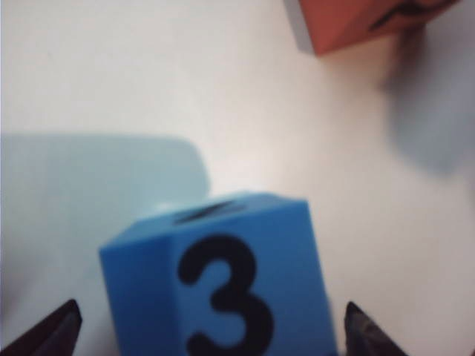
If the end effector wanted to touch the blue block, how should it shift along each of its own axes in centimeters? No need to be exact.
right by 0; up by 2; back by 1

